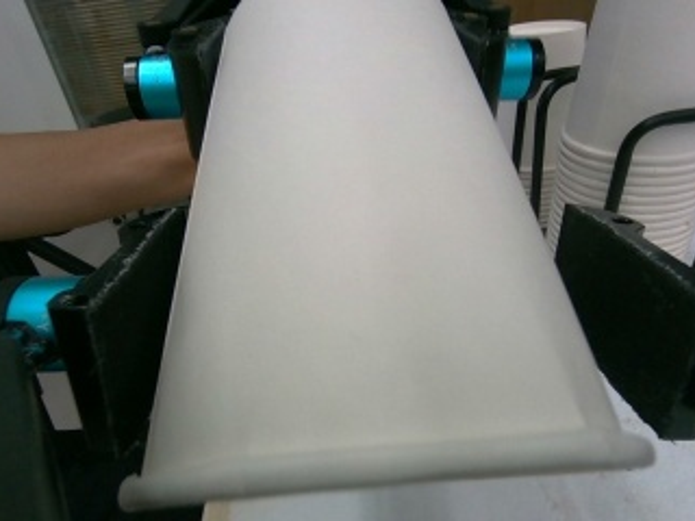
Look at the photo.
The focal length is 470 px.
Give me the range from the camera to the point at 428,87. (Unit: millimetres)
Depth: 96 mm.
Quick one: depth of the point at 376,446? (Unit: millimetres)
Estimated at 62 mm.
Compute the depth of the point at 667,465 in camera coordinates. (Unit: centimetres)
The point at 667,465 sits about 20.9 cm away.
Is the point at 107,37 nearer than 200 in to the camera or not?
yes
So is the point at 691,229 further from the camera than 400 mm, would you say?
no
